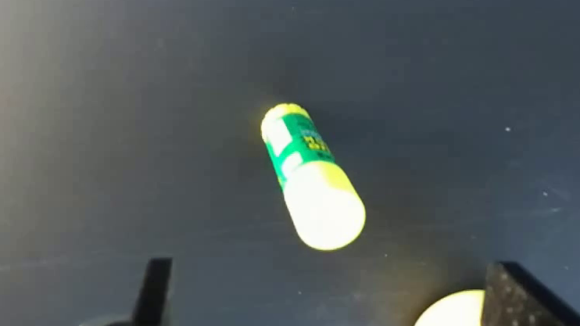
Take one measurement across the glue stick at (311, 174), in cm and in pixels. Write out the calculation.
Physical span ≈ 2.9 cm
Edge pixels: (281, 187), (337, 165)
Apparent span = √((337 - 281)² + (187 - 165)²) = 60 px
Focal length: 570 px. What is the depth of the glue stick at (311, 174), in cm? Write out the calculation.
Depth = focal length × physical span / apparent span = 570 × 2.9 / 60 = 27.6 cm
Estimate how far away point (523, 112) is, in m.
0.362
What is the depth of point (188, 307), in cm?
41.6
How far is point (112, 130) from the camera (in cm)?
34.6
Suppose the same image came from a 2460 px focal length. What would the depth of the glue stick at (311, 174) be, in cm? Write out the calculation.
Depth = focal length × physical span / apparent span = 2460 × 2.9 / 60 = 118.9 cm
